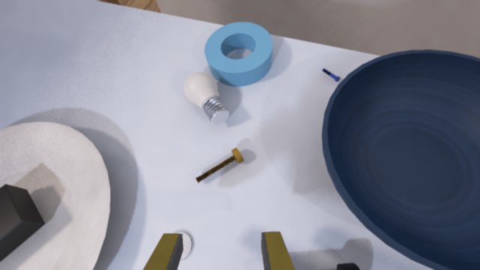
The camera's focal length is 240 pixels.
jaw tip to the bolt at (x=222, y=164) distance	62 mm
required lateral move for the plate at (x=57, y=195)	left
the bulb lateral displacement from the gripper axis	left 16 mm
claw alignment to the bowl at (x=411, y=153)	right 134 mm; up 33 mm
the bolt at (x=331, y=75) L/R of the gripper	right
